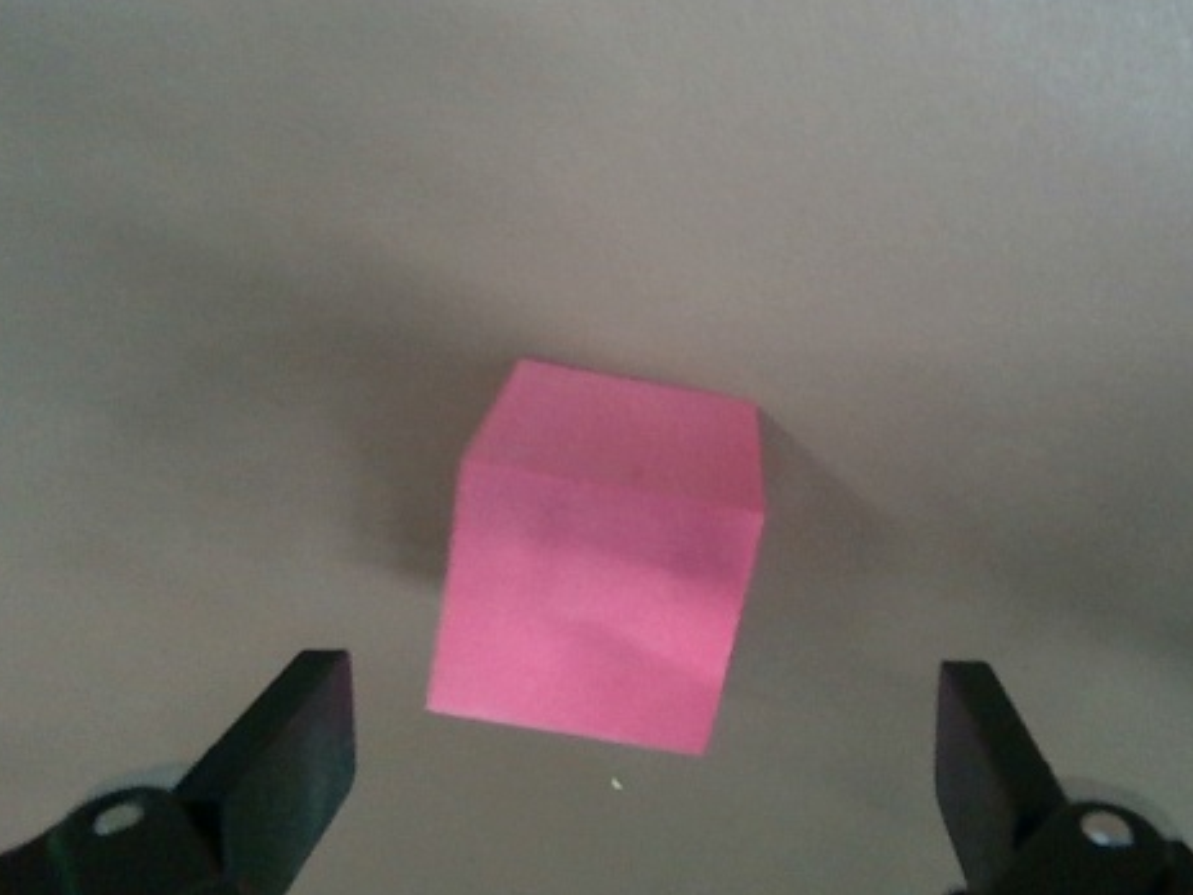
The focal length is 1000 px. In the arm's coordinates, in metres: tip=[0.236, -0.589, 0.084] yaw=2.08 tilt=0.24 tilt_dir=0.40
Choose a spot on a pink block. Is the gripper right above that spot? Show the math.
Pink block: pixel (602, 559)
Spot straight below the gripper: (660, 604)
Offset right in the image ≈ -0.011 m
Offset up in the image ≈ 0.009 m
Image right, in the arm's axes = (cos(yaw), sin(yaw)) = (cos(2.08), sin(2.08)) = (-0.487, 0.873)
Image up, in the arm's axes = (-sin(yaw), cos(yaw)) = (-0.873, -0.487)
Move = offset right × image right + offset up × image up = -0.011 × (-0.487, 0.873) + 0.009 × (-0.873, -0.487) = (-0.002, -0.014) m
Target = tip + move = (0.236, -0.589) + (-0.002, -0.014) = (0.234, -0.603) m
Length of the move = √((-0.002)² + (-0.014)²) = 0.014 m
Lined up (within 0.02 m)? 0.014 < 0.02, so yes
